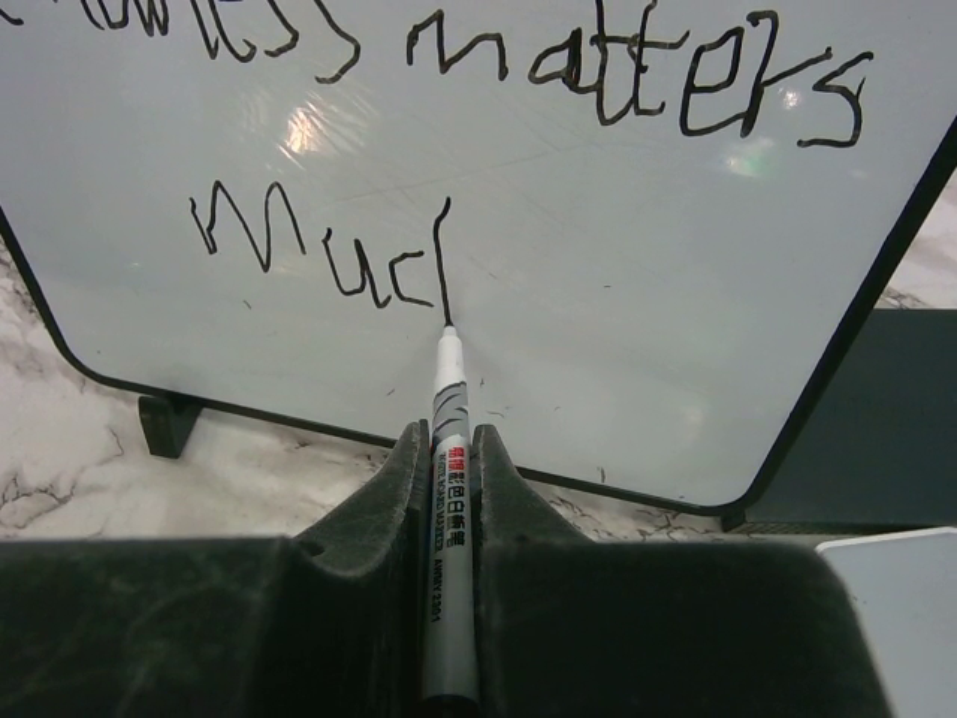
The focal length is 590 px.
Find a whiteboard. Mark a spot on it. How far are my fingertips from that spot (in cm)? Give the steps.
Where the fingertips would meet: at (460, 440), depth: about 14.9 cm
Whiteboard: at (663, 190), depth: about 15.7 cm
Ahead = object depth - fingertip depth = 15.7 - 14.9 = 0.8 cm
Right of the fingertips: about 5.4 cm
Down from the fingertips: about -6.6 cm
Distance = sqrt(ahead^2 + right^2 + down^2) = sqrt(0.8^2 + 5.4^2 + (-6.6)^2) = 8.6 cm
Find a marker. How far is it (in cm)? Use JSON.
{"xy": [450, 664], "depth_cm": 7.9}
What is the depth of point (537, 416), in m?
0.22
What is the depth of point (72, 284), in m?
0.23
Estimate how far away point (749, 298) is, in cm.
17.1
